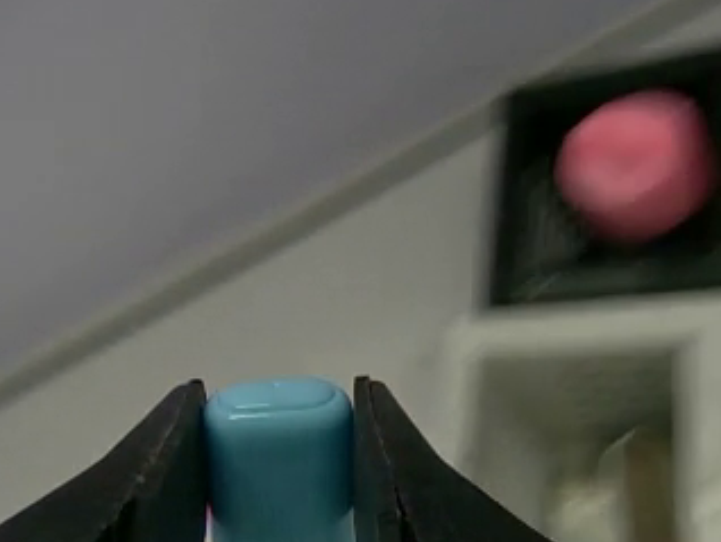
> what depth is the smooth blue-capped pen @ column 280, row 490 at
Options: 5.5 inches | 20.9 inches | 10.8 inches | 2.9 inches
5.5 inches
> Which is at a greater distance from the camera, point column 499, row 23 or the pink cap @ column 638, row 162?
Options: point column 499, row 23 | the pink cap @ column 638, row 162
point column 499, row 23
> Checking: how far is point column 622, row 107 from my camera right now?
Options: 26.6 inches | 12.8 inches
12.8 inches
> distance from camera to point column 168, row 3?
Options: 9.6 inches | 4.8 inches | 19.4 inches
19.4 inches
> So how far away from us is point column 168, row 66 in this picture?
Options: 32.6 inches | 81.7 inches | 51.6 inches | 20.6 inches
20.6 inches
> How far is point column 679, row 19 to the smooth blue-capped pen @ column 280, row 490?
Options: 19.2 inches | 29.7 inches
19.2 inches
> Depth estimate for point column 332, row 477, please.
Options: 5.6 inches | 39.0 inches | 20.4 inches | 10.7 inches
5.6 inches
